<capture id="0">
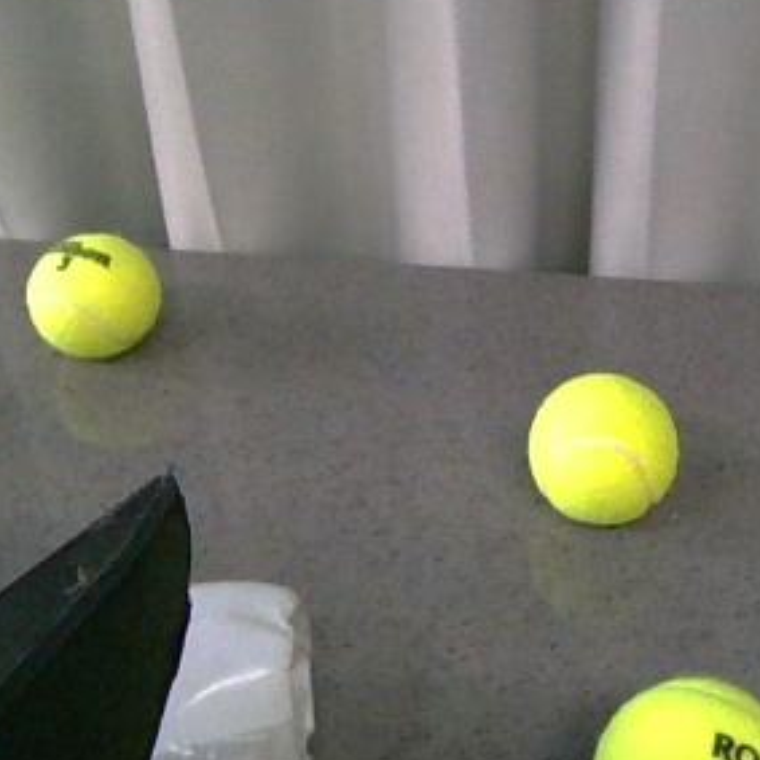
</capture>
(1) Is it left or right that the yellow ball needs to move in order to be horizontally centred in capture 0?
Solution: Right
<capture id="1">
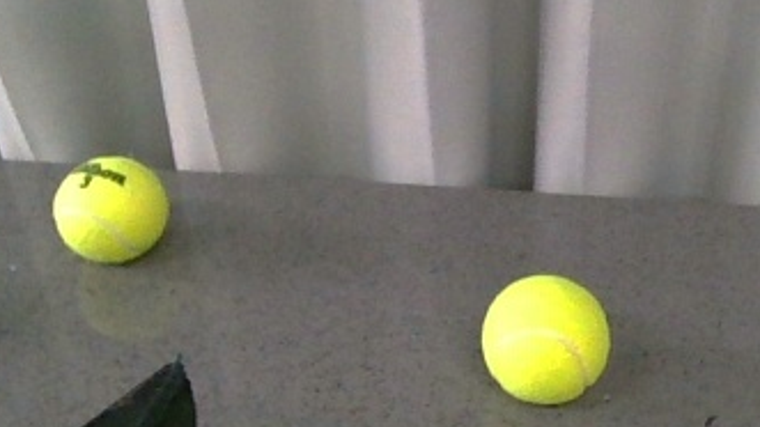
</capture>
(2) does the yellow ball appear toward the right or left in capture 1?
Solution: Left
